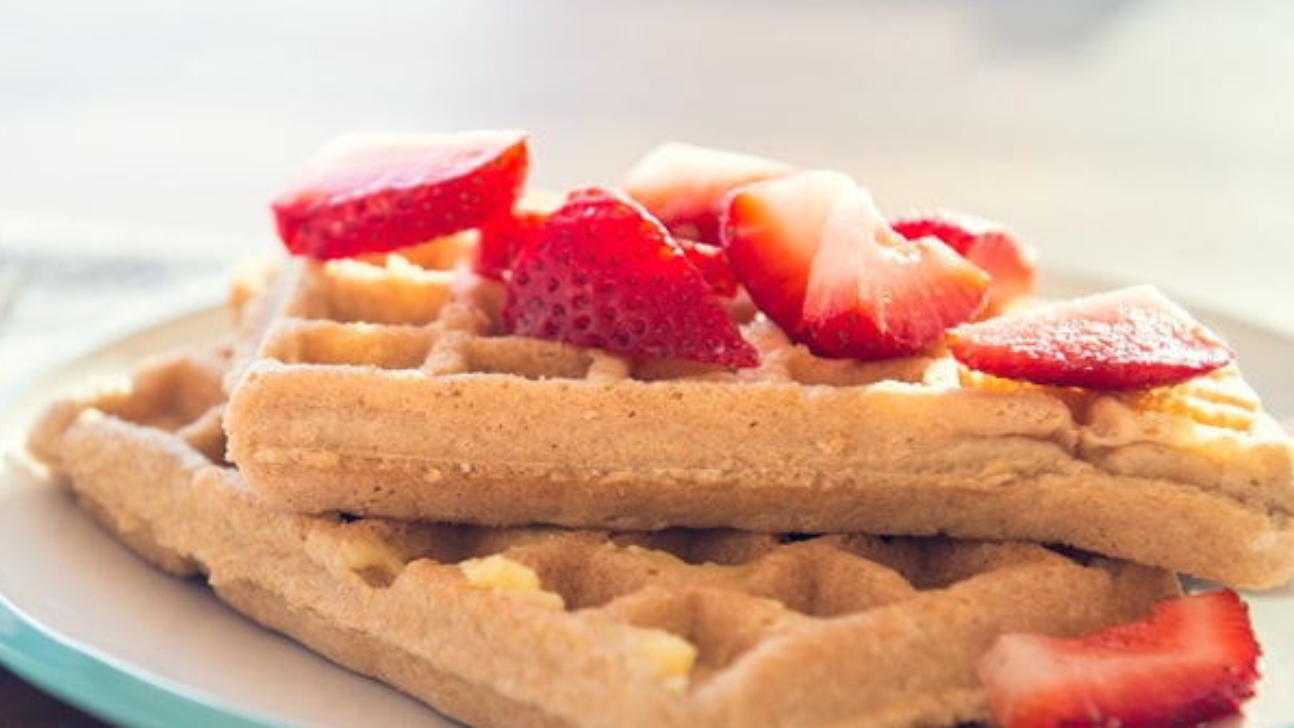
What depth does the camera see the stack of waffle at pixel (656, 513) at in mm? ~330 mm
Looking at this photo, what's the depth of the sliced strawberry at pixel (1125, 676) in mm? ~296 mm
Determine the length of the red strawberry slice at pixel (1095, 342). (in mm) ~34 mm
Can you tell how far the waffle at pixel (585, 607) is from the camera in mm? ~322 mm
